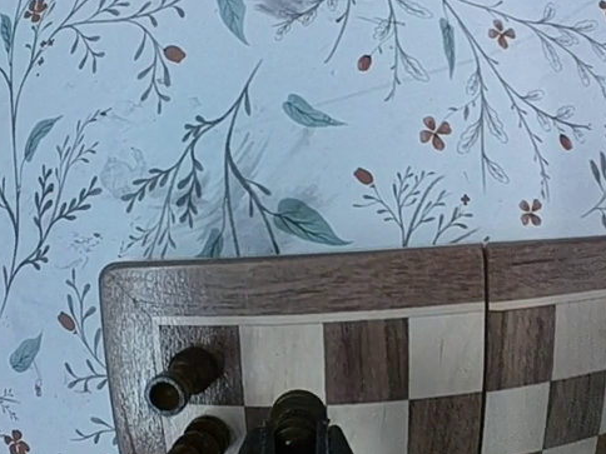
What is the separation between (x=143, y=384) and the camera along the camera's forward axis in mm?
147

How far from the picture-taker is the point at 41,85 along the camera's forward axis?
0.584ft

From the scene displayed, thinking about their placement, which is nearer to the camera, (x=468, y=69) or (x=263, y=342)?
(x=263, y=342)

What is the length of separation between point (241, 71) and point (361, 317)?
0.368ft

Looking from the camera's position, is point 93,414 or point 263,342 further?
point 93,414

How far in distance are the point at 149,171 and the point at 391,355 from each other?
0.402 ft

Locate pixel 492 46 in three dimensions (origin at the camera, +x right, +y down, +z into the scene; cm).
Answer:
(8.7, -8.2, 17.0)

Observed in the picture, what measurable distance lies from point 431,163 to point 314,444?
0.407 feet

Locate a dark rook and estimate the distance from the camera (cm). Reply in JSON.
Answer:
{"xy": [183, 380], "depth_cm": 12.0}

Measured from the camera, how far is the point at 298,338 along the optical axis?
0.473ft

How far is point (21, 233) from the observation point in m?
0.176

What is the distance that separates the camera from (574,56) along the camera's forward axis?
0.168 meters

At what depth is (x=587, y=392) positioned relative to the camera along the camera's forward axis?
0.454 feet

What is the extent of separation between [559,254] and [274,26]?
150 millimetres

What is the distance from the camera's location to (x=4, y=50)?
0.180 meters

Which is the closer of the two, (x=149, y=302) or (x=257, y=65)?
(x=149, y=302)

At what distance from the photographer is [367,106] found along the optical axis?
17.1 cm

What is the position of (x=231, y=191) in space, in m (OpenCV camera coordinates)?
(-0.029, -0.014, 0.172)
